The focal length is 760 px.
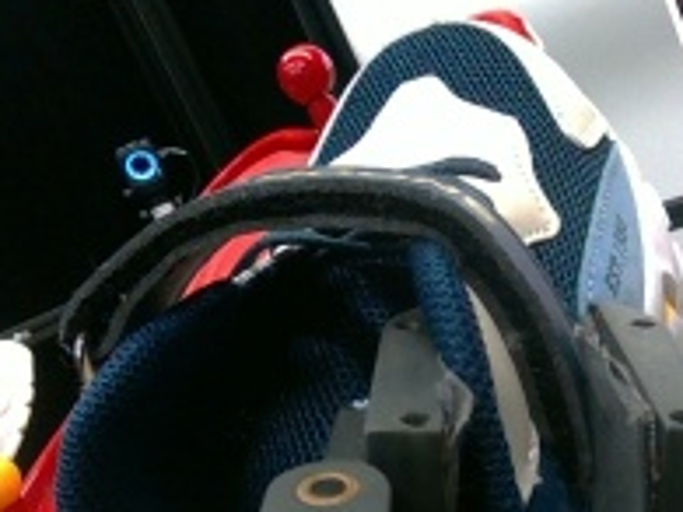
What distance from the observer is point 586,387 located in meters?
0.093

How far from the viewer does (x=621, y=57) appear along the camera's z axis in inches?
61.88

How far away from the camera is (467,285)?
0.097m

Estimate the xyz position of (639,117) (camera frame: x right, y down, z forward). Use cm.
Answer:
(64.0, -29.9, 159.2)

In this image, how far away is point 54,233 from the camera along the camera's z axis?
142.0cm

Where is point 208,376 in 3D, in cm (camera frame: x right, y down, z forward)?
(-2.2, 2.0, 13.1)

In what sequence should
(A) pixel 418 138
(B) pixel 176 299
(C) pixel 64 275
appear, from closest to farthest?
(B) pixel 176 299, (A) pixel 418 138, (C) pixel 64 275

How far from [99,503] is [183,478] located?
0.053 feet

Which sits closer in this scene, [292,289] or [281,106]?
[292,289]

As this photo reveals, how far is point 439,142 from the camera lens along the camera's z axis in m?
0.163

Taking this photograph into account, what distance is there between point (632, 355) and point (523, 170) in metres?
0.073

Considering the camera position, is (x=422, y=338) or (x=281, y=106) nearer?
(x=422, y=338)

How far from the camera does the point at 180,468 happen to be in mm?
131

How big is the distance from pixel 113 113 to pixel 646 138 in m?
1.086

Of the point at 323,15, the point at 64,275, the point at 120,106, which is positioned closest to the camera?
the point at 64,275

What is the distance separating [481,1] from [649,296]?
65.74 inches

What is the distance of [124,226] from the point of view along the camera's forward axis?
4.973ft

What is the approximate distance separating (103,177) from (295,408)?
1449 mm

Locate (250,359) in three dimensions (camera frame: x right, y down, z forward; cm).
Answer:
(-1.6, 1.8, 13.7)

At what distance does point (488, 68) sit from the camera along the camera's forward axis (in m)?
0.171

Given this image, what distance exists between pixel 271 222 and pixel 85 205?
1.437 meters

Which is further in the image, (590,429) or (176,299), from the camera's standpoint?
(176,299)

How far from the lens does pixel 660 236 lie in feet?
0.523
